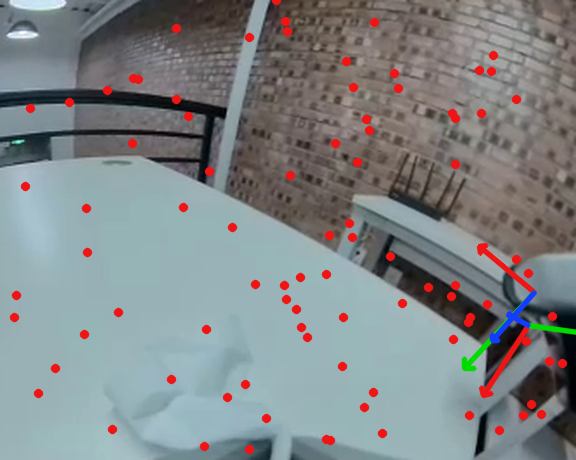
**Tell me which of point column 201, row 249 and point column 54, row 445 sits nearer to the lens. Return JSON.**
{"value": "point column 54, row 445"}

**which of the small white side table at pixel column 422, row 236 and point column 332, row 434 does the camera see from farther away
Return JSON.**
{"value": "small white side table at pixel column 422, row 236"}

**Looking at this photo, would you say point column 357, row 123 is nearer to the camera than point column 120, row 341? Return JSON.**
{"value": false}

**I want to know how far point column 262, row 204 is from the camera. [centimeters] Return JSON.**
{"value_cm": 182.8}

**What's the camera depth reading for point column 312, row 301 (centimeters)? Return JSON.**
{"value_cm": 21.1}

